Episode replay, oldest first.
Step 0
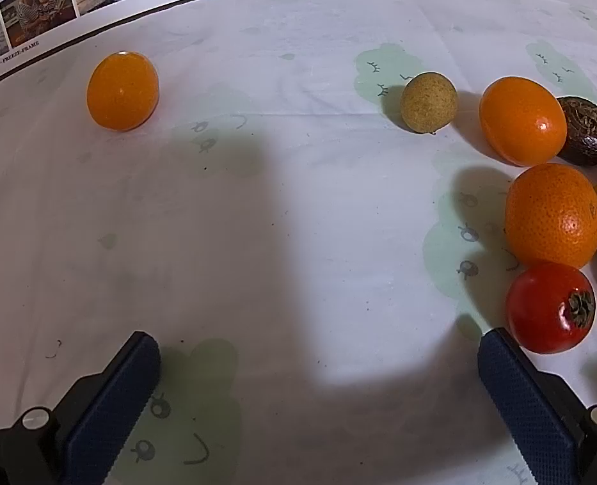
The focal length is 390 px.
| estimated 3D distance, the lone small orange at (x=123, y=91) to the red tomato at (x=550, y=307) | 19 cm. |
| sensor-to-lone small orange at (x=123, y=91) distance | 16 cm. |
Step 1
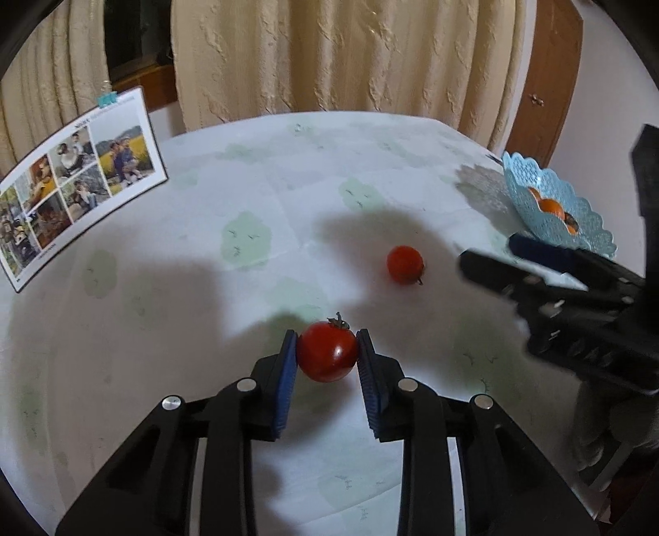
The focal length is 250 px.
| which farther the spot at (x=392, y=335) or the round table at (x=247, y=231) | The round table at (x=247, y=231). |
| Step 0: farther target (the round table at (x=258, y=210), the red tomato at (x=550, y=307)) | The round table. |
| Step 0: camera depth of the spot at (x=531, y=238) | 11 cm. |
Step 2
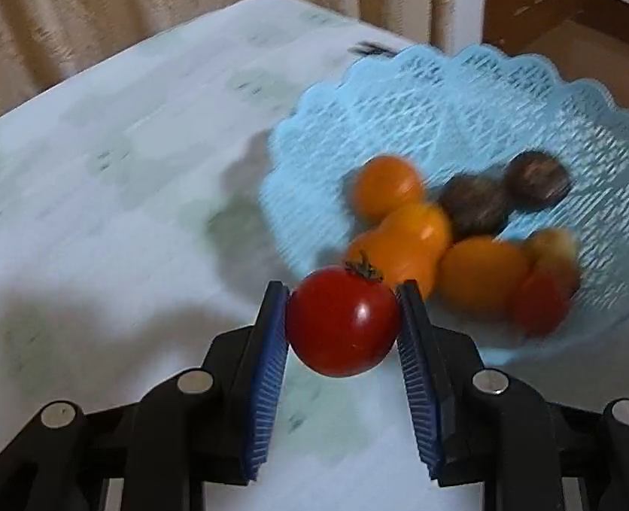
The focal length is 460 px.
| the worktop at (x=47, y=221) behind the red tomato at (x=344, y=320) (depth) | 19 cm. |
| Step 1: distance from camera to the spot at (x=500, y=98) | 64 cm. |
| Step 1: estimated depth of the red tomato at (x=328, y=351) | 11 cm. |
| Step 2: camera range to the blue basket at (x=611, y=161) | 23 cm. |
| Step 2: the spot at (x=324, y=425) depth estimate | 20 cm. |
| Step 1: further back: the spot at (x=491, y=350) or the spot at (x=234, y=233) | The spot at (x=234, y=233). |
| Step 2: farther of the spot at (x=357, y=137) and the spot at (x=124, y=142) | The spot at (x=124, y=142). |
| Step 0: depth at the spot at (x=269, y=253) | 14 cm. |
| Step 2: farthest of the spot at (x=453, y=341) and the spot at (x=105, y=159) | The spot at (x=105, y=159). |
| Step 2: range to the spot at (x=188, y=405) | 8 cm. |
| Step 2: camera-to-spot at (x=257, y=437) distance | 8 cm. |
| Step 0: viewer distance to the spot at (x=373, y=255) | 13 cm. |
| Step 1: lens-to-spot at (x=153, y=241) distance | 20 cm. |
